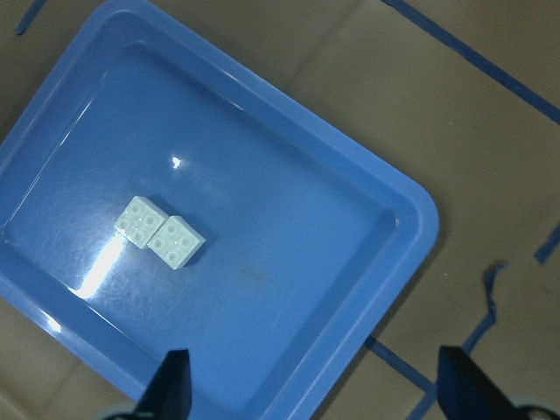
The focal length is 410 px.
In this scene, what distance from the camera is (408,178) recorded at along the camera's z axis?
0.31m

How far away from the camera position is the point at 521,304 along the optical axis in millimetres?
325

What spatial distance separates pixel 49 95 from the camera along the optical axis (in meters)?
0.34

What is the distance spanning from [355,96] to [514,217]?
162 mm

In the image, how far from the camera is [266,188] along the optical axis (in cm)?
34.7

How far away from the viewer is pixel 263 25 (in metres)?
0.35

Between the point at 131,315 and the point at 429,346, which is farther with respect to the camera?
the point at 131,315

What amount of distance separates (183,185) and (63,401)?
0.22m

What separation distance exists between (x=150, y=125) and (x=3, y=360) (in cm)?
25.2

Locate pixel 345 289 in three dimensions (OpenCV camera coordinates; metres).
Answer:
(0.053, 0.066, 0.338)

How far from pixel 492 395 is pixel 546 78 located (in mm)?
311

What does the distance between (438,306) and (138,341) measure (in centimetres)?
25.6

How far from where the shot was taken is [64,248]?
36.3cm

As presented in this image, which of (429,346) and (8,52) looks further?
(8,52)

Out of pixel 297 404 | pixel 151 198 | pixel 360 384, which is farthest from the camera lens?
pixel 151 198

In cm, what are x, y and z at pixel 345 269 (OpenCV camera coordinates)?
(5.3, 5.0, 33.9)

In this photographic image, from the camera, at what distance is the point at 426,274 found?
33.3 centimetres

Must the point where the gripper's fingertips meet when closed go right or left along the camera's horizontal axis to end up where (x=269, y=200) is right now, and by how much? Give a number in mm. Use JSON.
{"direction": "left", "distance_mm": 23}

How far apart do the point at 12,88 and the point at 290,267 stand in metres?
0.30

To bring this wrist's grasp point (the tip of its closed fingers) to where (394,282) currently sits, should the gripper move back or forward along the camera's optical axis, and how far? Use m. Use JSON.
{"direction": "forward", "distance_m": 0.145}

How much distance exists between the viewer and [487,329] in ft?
1.07

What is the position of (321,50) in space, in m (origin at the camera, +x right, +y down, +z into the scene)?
(0.034, -0.137, 0.348)

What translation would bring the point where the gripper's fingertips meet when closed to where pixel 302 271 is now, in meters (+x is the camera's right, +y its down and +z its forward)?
(0.005, -0.006, 0.182)

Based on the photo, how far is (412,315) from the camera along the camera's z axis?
0.33 m

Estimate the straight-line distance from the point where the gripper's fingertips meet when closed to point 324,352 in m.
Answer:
0.17

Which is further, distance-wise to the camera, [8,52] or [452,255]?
[8,52]

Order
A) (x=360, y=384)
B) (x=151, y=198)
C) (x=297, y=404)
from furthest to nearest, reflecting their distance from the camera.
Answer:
(x=151, y=198), (x=360, y=384), (x=297, y=404)
